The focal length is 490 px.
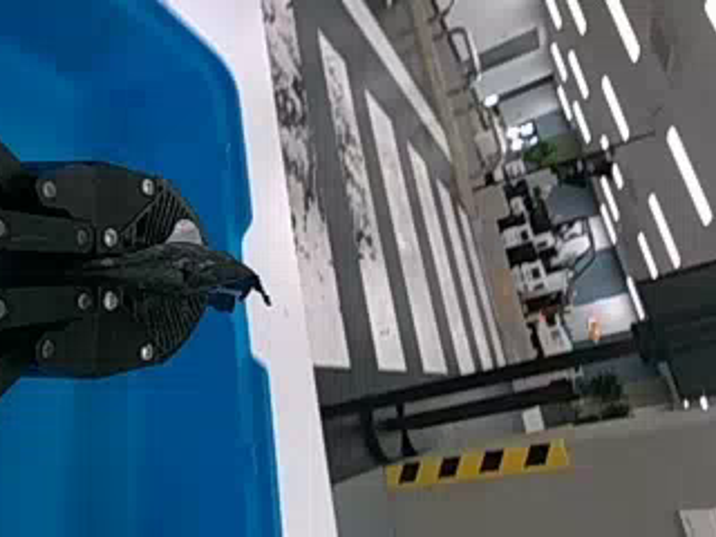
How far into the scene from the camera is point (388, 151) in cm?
384.9

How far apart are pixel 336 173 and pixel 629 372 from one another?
10797 millimetres

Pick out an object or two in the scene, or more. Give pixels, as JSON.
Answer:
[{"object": "packet", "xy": [173, 267]}]

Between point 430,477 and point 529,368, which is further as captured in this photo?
point 430,477

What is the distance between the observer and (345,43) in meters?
3.681

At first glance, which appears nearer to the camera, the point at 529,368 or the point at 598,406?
the point at 529,368

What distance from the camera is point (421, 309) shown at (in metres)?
3.480

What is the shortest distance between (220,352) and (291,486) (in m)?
0.161

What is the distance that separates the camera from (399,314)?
3037 millimetres

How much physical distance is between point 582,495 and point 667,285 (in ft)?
3.268

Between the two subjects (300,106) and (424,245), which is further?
(424,245)

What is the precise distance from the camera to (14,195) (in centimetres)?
12.4

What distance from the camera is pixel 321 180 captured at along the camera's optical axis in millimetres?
2541

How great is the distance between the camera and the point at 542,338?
873.0 centimetres

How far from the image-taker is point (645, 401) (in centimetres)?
1082.8

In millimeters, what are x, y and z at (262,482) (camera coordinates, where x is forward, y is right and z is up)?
(245, -48, -108)

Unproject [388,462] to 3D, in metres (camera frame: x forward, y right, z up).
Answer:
(2.259, 0.140, -0.901)

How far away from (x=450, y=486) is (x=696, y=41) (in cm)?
458.1
